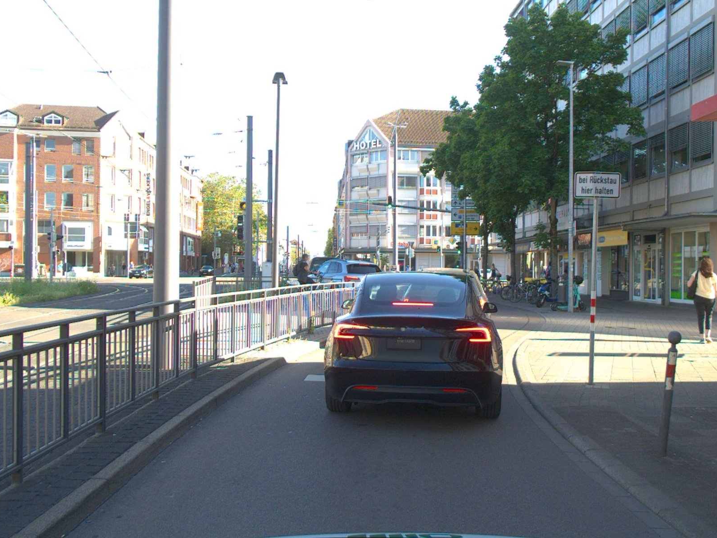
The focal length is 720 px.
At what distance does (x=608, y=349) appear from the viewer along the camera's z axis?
1358cm

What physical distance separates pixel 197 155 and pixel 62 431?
1002 inches

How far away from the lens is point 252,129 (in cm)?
2590

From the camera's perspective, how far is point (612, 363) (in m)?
11.4

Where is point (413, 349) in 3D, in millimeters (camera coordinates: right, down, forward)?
(525, 725, 6843)

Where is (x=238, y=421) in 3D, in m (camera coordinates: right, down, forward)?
(-1.19, 1.44, 7.23)

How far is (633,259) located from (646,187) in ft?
10.6

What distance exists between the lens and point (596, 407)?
7.79m

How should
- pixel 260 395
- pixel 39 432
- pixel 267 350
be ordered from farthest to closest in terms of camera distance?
pixel 267 350
pixel 260 395
pixel 39 432

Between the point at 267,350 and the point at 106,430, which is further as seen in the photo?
the point at 267,350

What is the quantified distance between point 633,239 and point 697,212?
9.26 meters

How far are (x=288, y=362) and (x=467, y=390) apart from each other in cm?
484

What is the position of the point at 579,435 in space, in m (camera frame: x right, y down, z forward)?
(2.03, 1.45, 6.62)

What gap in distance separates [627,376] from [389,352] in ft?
15.6

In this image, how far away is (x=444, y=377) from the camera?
6.81 m

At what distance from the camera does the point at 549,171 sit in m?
28.9

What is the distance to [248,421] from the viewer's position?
7.13 metres

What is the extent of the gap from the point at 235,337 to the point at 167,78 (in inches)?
137

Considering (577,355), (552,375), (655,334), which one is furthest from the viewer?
(655,334)

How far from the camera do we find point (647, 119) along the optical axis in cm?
3137

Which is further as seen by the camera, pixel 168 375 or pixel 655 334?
pixel 655 334

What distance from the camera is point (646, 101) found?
3126cm

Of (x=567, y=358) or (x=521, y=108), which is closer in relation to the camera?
(x=567, y=358)
